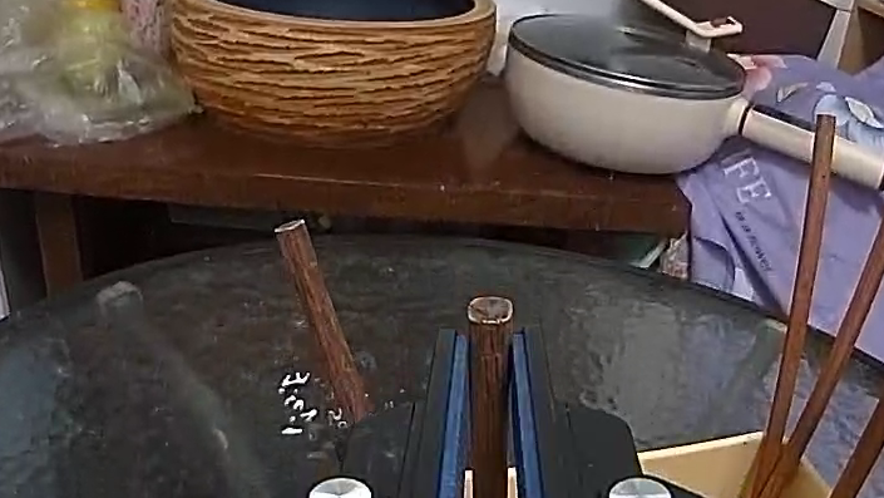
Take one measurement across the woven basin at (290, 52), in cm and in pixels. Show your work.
Physical size ~ 35.1 cm
Edges: (173, 53), (488, 53)
Size in pixels = 488 - 173 = 315 px
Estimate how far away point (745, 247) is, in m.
0.814
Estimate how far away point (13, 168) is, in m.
0.688
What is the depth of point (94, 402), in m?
0.407
